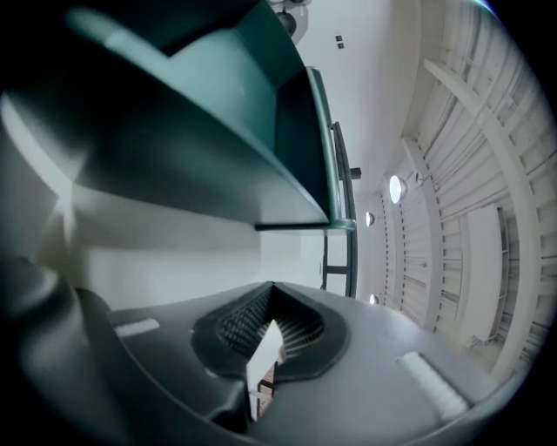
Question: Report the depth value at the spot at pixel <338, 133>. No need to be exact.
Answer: ~112 centimetres

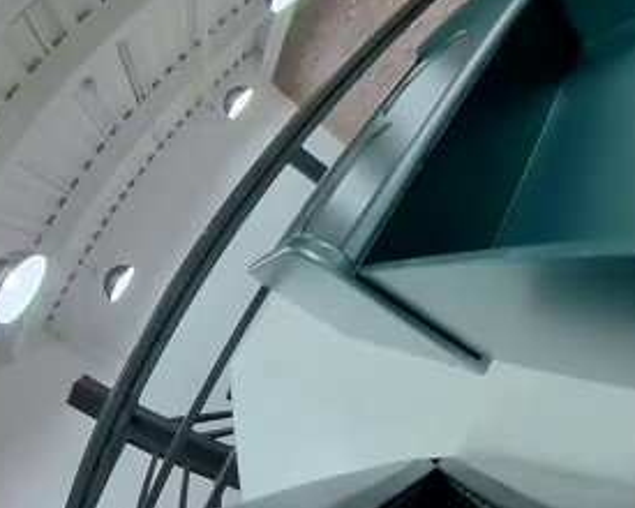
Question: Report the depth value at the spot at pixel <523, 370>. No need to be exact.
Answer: ~9 centimetres

